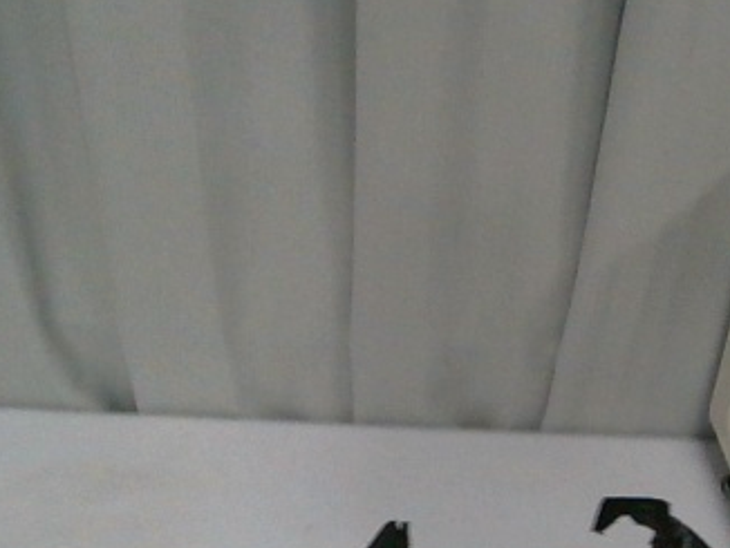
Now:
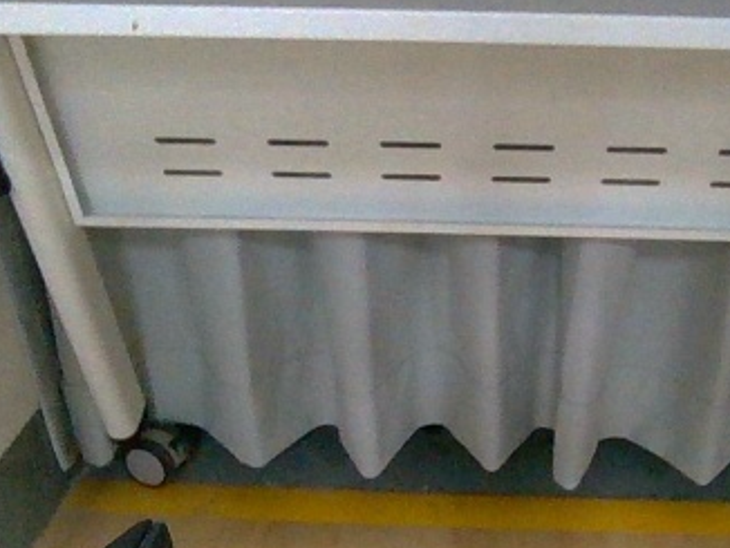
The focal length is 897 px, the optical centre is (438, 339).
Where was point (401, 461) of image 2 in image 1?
hidden
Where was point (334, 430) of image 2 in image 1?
hidden
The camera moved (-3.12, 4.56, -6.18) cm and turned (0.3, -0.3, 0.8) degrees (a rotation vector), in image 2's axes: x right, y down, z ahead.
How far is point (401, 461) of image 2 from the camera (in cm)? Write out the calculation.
In image 1: hidden, so can't triangulate
Depth ≈ 97.7 cm
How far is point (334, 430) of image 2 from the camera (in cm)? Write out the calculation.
In image 1: hidden, so can't triangulate
Depth ≈ 99.4 cm
